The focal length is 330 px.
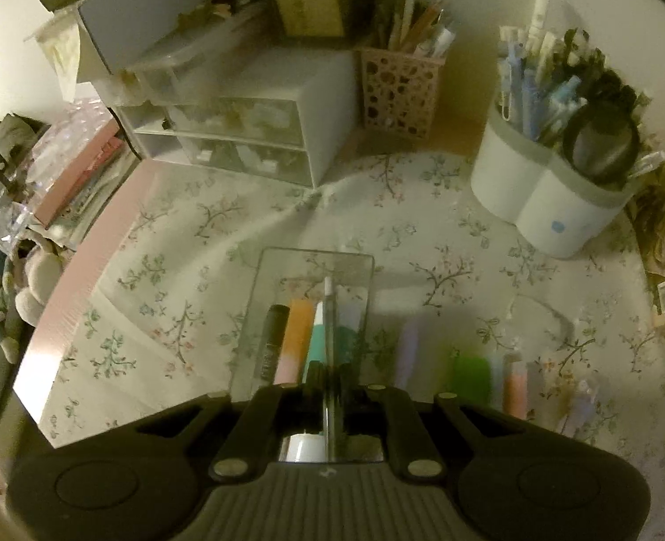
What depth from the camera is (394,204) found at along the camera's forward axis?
0.27 meters

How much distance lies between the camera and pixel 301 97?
0.20 metres

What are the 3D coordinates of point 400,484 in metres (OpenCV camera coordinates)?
(0.013, 0.038, 0.050)

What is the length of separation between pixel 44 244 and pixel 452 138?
26.59 inches

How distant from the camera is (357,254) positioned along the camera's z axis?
0.817 feet

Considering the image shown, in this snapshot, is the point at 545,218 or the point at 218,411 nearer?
the point at 218,411

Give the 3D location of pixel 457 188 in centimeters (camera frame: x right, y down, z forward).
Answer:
(10.9, -7.3, 27.0)

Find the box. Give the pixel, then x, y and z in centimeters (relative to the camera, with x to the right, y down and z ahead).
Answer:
[258, 296], at (-5.4, 1.9, 23.8)

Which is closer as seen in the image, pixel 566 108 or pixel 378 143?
pixel 566 108

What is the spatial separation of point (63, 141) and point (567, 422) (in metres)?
0.75

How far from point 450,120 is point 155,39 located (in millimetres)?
286

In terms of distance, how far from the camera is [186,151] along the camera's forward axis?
0.975 feet

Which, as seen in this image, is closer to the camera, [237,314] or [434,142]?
[237,314]

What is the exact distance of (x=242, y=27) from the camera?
20.3cm

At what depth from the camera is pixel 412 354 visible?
211 millimetres

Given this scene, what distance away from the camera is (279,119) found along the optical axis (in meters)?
0.22

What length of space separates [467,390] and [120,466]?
189mm

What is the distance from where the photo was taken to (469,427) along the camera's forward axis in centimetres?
6.6
